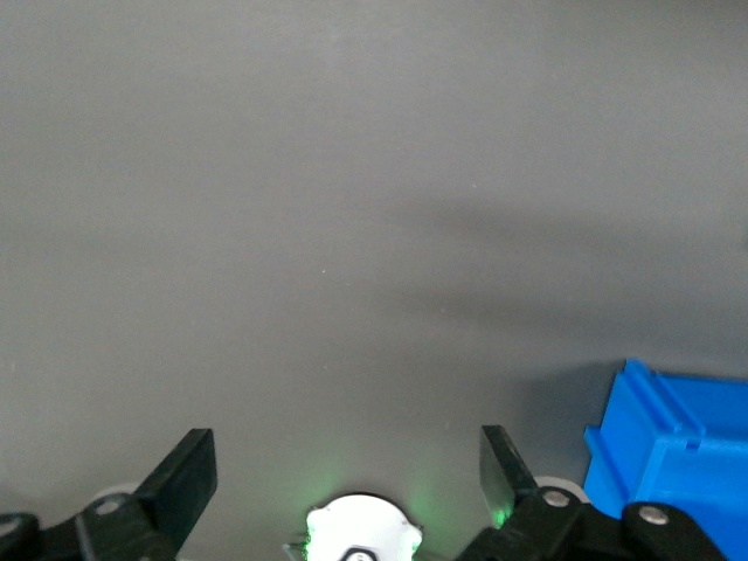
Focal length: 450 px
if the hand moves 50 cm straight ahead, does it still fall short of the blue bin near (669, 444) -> No.
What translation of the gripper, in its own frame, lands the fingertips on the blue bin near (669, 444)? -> Right: 309 mm, down: 126 mm, forward: 286 mm.
